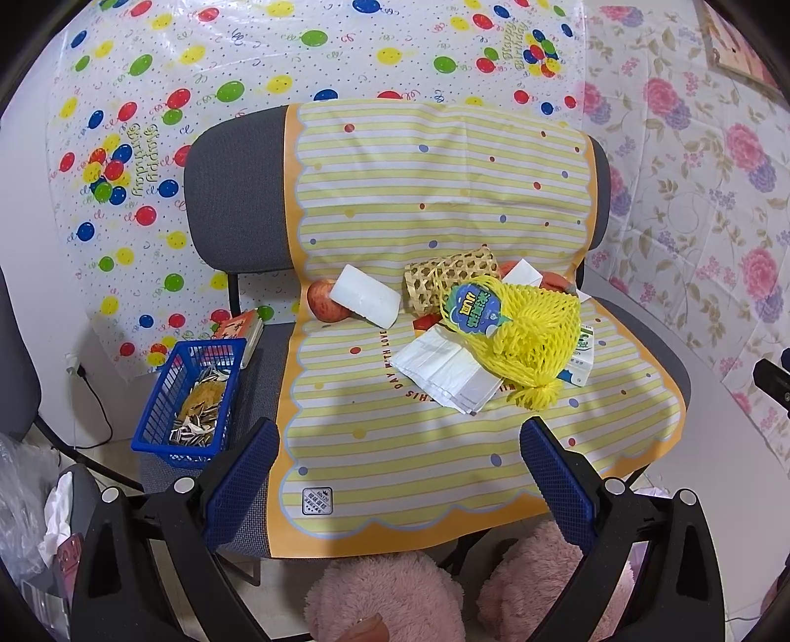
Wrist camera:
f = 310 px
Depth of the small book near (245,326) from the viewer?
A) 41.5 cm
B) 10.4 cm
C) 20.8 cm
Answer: A
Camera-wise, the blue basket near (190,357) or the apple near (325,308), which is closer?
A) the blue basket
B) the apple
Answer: A
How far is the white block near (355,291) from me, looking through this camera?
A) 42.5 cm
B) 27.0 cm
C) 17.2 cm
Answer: A
